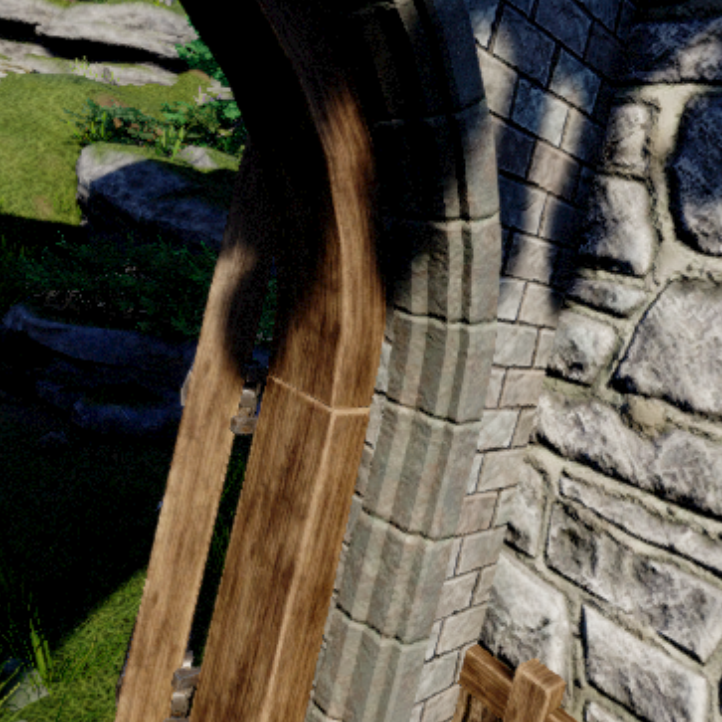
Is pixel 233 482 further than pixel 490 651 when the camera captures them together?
Yes

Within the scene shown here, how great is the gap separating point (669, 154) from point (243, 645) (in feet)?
8.15

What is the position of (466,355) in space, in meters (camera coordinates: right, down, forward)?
(0.35, -0.03, 2.02)

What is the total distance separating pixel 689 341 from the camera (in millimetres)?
2347

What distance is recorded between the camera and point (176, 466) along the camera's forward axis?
2.52 m

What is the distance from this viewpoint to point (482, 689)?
2941 mm

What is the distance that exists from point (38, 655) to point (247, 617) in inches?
73.7

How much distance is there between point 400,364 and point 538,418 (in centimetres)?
101

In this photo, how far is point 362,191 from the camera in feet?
6.44

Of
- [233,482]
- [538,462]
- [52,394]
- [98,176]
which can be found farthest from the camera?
[98,176]

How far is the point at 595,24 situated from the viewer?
237 centimetres

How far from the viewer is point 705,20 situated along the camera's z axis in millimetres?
2297

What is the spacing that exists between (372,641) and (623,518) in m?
1.09

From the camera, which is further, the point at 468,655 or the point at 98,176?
the point at 98,176

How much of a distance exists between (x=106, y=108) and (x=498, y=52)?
490 inches

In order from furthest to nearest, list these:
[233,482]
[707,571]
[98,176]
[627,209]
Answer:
[98,176] > [233,482] > [627,209] > [707,571]

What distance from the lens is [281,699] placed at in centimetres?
238

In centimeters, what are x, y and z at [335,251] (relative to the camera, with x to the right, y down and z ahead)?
(-7, -36, 202)

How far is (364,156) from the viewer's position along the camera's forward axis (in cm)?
193

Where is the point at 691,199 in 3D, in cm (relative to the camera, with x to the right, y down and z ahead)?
(132, -64, 234)

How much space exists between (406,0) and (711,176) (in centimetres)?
148

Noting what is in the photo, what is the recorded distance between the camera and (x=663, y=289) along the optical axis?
2.43 metres

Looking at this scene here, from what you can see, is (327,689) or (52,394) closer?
(327,689)
